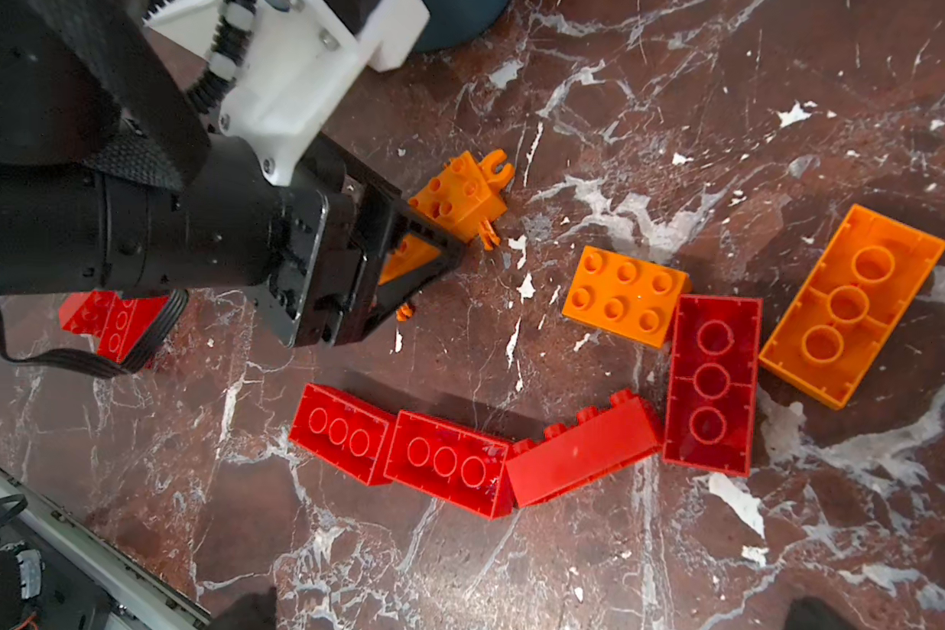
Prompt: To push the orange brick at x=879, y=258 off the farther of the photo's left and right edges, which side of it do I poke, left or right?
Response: right

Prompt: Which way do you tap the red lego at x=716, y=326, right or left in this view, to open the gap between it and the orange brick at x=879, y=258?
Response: left

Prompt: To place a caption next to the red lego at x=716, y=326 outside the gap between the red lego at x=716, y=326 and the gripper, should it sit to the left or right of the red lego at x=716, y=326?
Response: right

